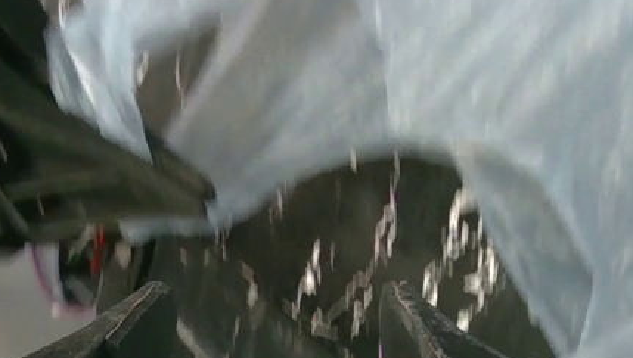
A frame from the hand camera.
> From the point at (406, 252), how far is the point at (574, 257)?
a) 4.3 centimeters b) 8.3 centimeters
b
> Depth of the point at (96, 288) from the viewer?
a) 23.7 centimeters b) 81.2 centimeters c) 53.9 centimeters d) 35.7 centimeters
c
> is the point at (396, 212) further away than 40 centimeters from cam
a) Yes b) No
b
> How far apart, point to point, are the point at (96, 288) and the point at (320, 89)?
a) 91.8 centimeters b) 46.3 centimeters c) 32.9 centimeters d) 65.2 centimeters
c
> At what distance from the camera does the point at (595, 75) appear?
a) 25.4 centimeters b) 17.7 centimeters
a
